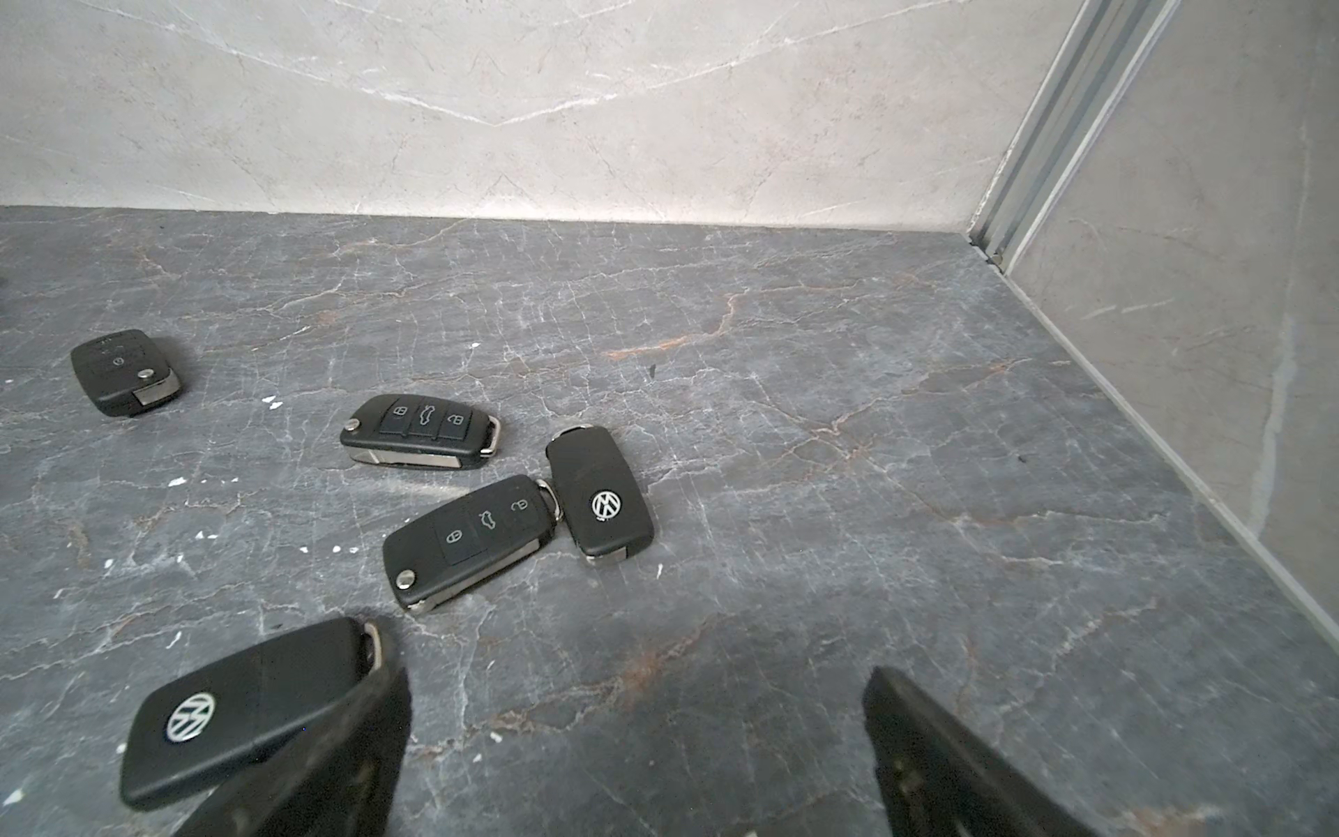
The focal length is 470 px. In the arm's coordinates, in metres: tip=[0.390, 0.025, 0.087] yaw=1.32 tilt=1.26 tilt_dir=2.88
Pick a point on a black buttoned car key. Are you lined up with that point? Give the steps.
Black buttoned car key: pixel (216, 722)
Going straight down, the gripper lands at: (640, 775)
Gap right in the picture ~ -0.131 m
Gap up in the picture ~ 0.009 m
Picture right, in the arm's axes = (cos(yaw), sin(yaw)) = (cos(1.32), sin(1.32)) = (0.248, 0.969)
Picture up, in the arm's axes = (-sin(yaw), cos(yaw)) = (-0.969, 0.248)
Move = gap right * picture right + gap up * picture up = -0.131 * (0.248, 0.969) + 0.009 * (-0.969, 0.248) = (-0.041, -0.125) m
New position = tip + move = (0.390, 0.025) + (-0.041, -0.125) = (0.349, -0.100) m
Length of the move = sqrt((-0.041)**2 + (-0.125)**2) = 0.132 m
Lined up (within 0.02 m)? 0.132 >= 0.02, so no
